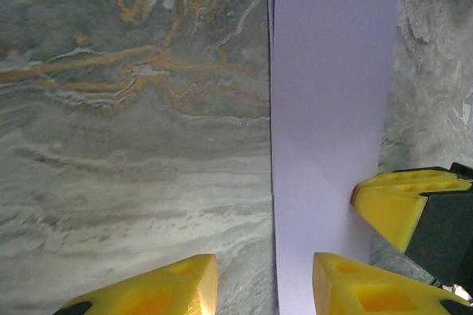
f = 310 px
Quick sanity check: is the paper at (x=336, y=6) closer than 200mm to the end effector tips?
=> yes
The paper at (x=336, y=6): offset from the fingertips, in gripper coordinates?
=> right by 34mm, then up by 71mm, then forward by 93mm
